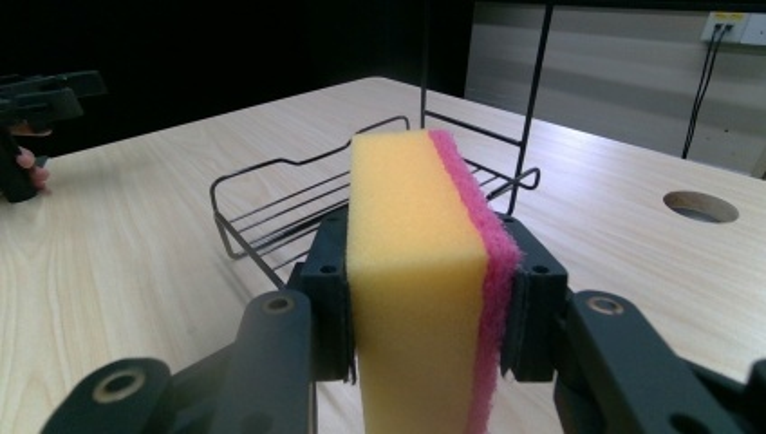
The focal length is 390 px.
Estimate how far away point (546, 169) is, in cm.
38.3
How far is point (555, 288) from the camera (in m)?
0.072
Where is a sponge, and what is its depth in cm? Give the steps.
Pixel: (432, 250)
Edges: (349, 282), (510, 282)
Size in the image = 510 - 349 = 161 px
Real size ≈ 3.0 cm
Distance from the camera = focal length × real size / size in the image = 390 × 3.0 / 161 = 7.3 cm
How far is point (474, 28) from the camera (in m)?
1.451
